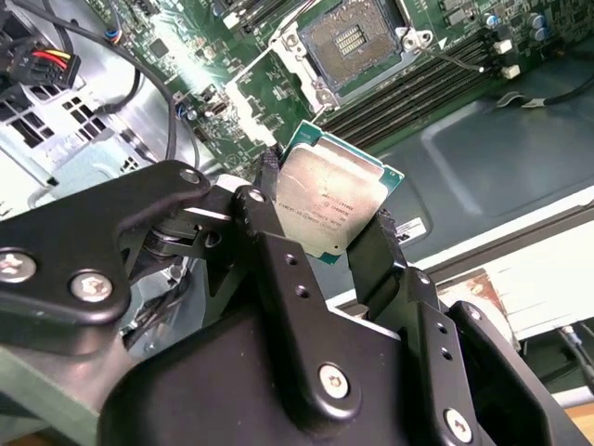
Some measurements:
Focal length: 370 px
Which is at a greater distance from the camera, the cpu cover at pixel column 295, row 44 or the spot at pixel column 455, row 338?
[A] the cpu cover at pixel column 295, row 44
[B] the spot at pixel column 455, row 338
Answer: A
Based on this photo, what's the distance between the cpu cover at pixel column 295, row 44 and the spot at pixel column 484, row 272?
[A] 319 mm
[B] 154 mm
Answer: A
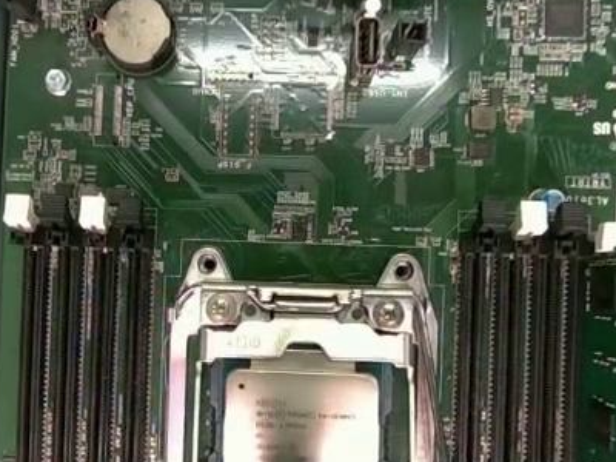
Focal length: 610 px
Based on this photo, what's the distance between the cpu at pixel column 288, row 428 and the cover at pixel column 422, row 415?
[A] 78 mm
[B] 160 mm
[C] 38 mm
[D] 19 mm
Answer: C
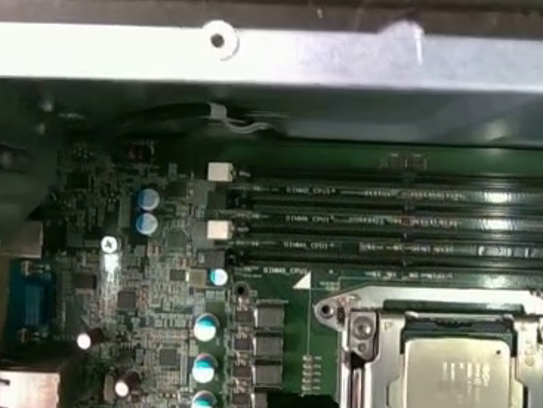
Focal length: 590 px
Based on this photo, what's the distance between the spot at pixel column 324, row 346 and the spot at pixel column 372, row 320?
[A] 10 mm
[B] 5 mm
[C] 21 mm
[D] 42 mm
Answer: C
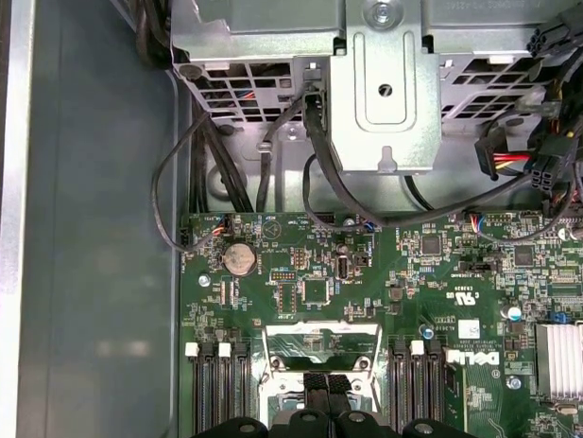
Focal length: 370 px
Based on this photo, what's the distance between the spot at pixel column 159, row 181 and the green board at pixel column 300, row 279?
[A] 105 mm
[B] 48 mm
[C] 22 mm
Answer: A
